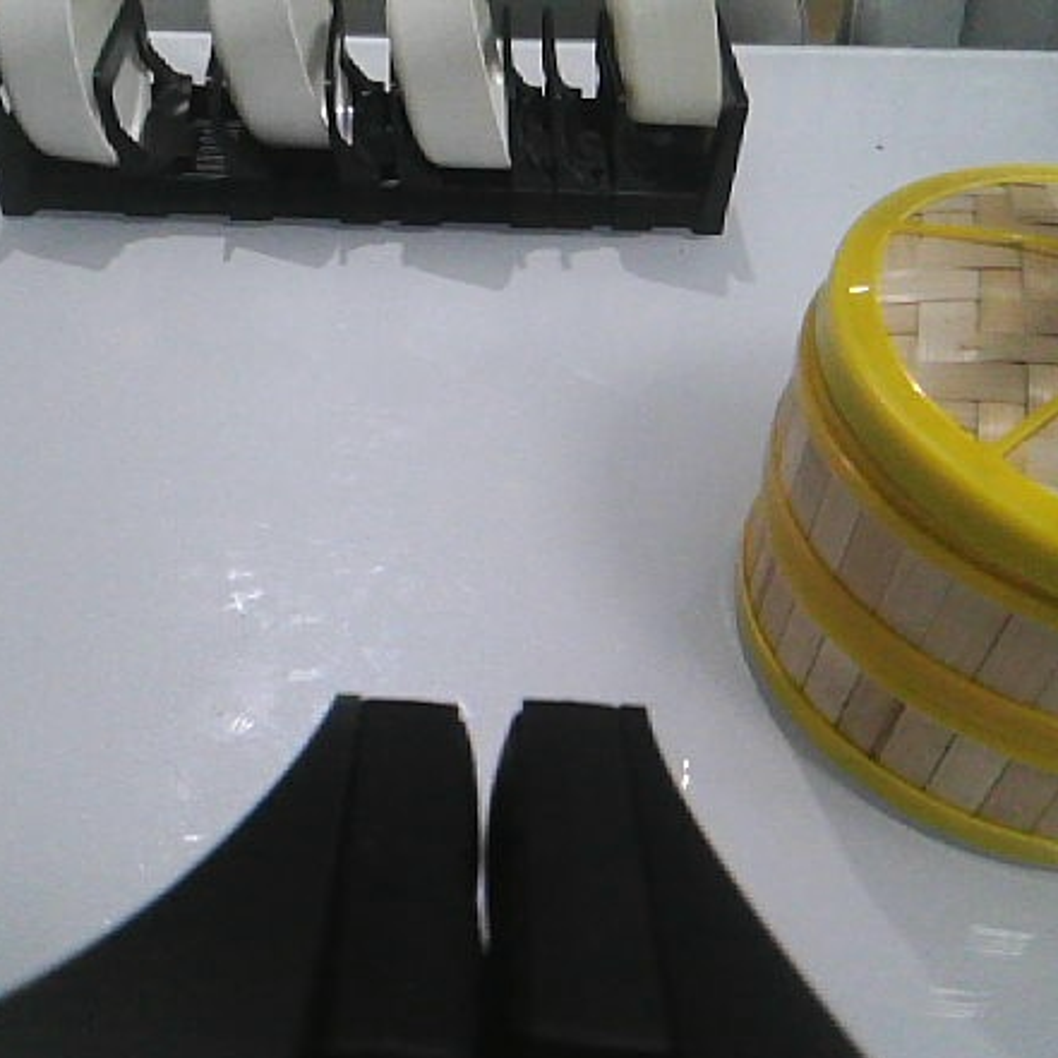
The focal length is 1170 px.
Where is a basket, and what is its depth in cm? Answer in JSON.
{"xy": [999, 557], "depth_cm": 33.1}
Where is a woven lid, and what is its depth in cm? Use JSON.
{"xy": [1020, 377], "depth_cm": 35.1}
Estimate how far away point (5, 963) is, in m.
0.38
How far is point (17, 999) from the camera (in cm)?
7.0
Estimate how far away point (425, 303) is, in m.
0.61
